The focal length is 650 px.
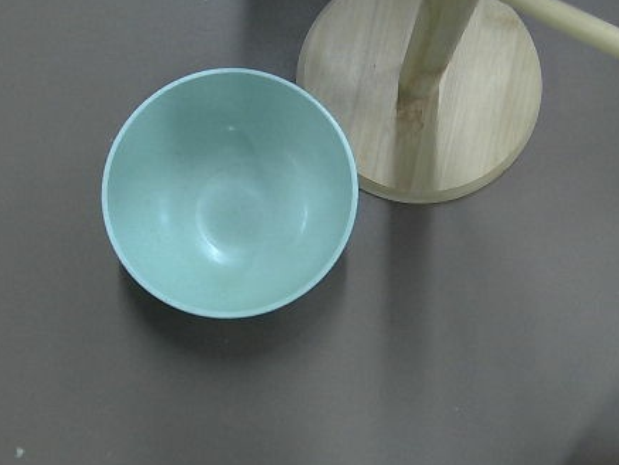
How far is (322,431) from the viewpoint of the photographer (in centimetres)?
37.5

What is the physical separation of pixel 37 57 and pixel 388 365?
0.949 ft

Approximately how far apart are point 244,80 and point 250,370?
0.165m

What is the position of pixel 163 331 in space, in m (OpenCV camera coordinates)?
(-0.086, 0.058, 0.386)

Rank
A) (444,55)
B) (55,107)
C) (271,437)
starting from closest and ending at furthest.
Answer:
1. (444,55)
2. (271,437)
3. (55,107)

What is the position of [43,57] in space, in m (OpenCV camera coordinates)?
(-0.168, -0.110, 0.415)

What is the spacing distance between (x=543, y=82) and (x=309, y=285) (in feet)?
0.665

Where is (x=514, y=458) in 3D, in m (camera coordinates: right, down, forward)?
(0.117, 0.129, 0.371)

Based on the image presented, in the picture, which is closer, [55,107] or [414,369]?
[414,369]

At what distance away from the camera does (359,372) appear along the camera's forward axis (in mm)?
380

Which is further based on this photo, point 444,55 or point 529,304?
point 529,304

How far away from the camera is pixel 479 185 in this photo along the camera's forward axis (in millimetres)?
393

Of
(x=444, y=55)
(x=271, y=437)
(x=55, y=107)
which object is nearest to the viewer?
(x=444, y=55)

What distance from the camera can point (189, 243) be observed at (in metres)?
0.381

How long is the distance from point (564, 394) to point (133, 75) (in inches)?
12.70

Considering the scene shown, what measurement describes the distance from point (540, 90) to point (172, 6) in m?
0.235

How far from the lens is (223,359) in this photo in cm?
38.3

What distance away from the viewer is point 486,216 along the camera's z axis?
0.394 m

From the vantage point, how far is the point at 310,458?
0.373 meters

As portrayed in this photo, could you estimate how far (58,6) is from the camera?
420 mm

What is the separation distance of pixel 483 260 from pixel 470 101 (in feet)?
0.313

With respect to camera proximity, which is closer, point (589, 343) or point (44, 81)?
point (589, 343)

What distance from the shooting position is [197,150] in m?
0.383
